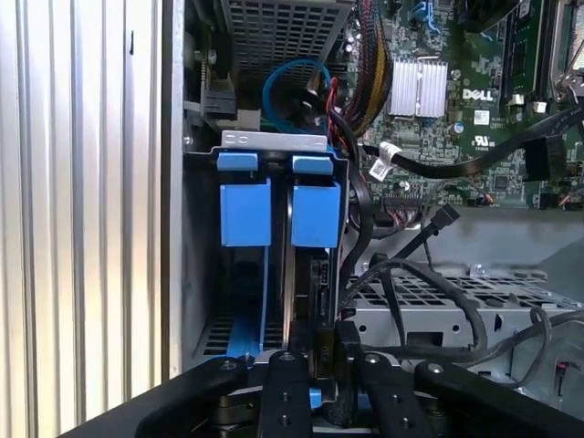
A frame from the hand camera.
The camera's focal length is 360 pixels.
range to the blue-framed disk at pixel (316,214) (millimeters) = 154
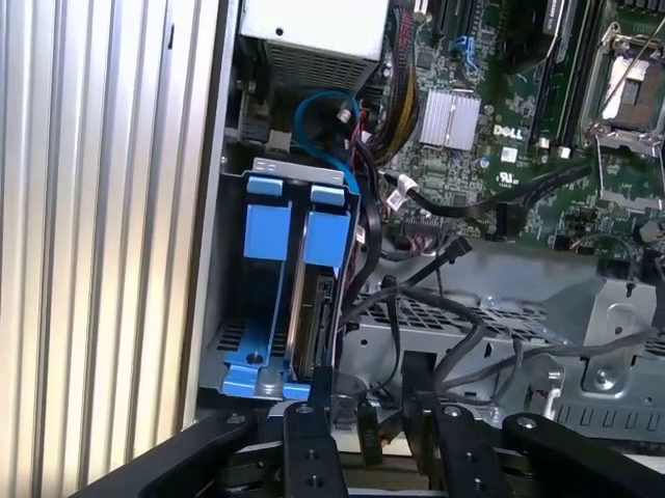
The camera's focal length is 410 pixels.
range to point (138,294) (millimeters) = 352
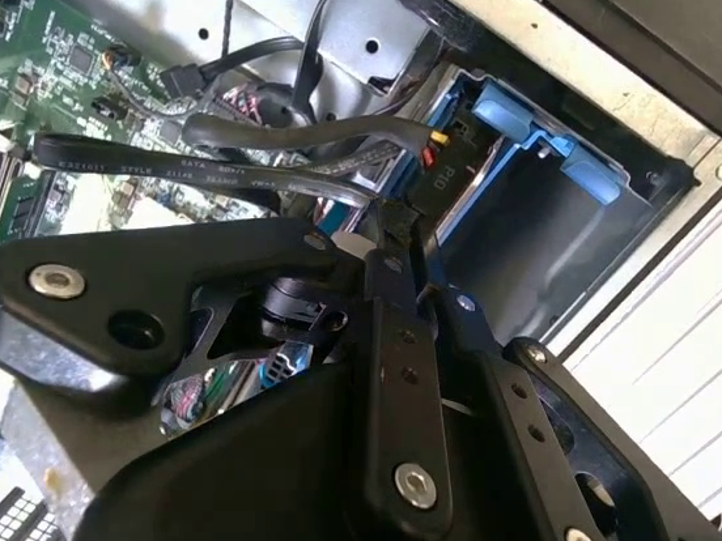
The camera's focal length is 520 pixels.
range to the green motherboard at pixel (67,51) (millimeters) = 281
